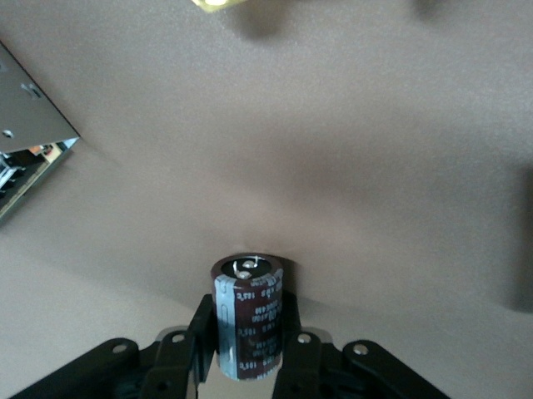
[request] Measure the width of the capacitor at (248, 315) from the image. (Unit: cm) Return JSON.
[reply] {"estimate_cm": 2.7}
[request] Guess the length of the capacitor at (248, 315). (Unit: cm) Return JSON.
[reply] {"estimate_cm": 5.3}
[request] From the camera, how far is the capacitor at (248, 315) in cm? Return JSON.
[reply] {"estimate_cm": 12.7}
